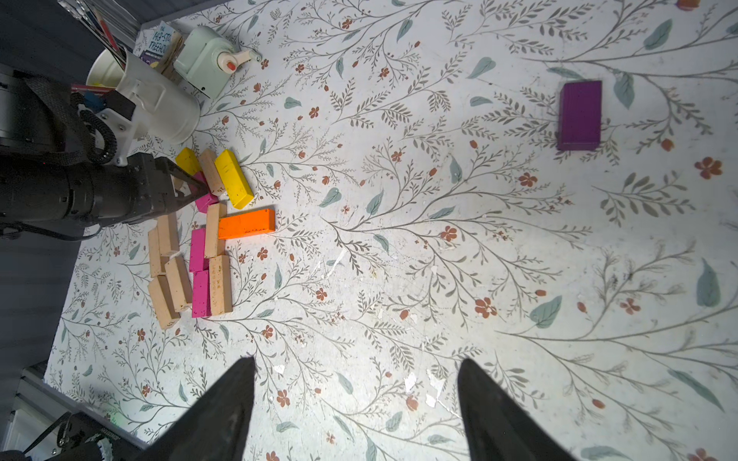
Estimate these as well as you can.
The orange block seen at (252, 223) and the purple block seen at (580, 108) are 38.7 cm apart.
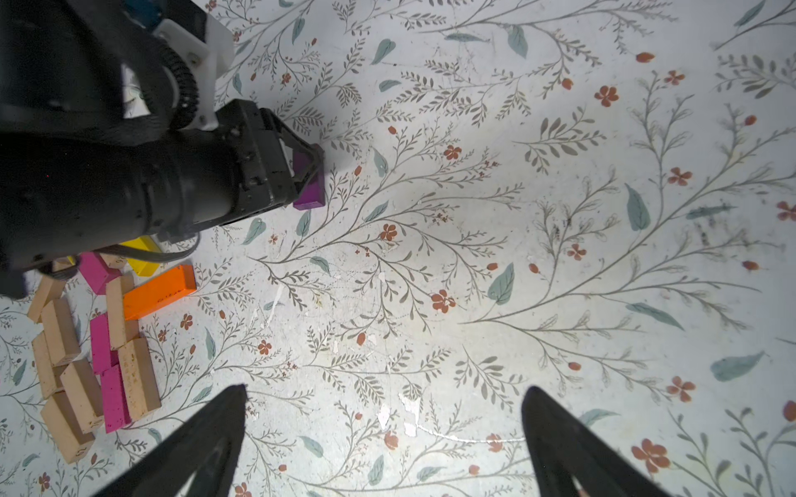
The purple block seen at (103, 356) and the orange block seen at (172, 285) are 11.6 cm apart.
